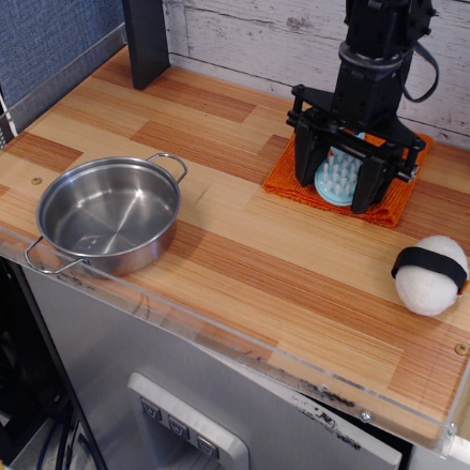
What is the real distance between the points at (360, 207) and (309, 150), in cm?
5.3
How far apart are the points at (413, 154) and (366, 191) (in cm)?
4.1
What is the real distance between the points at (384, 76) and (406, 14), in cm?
3.9
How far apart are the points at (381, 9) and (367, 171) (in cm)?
10.5
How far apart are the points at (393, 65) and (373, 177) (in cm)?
7.4
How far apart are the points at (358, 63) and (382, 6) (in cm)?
3.5
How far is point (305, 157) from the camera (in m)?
0.461
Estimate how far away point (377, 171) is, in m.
0.426
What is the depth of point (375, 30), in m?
0.388
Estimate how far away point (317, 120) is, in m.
0.455
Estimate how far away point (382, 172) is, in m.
0.425
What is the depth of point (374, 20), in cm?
38.6
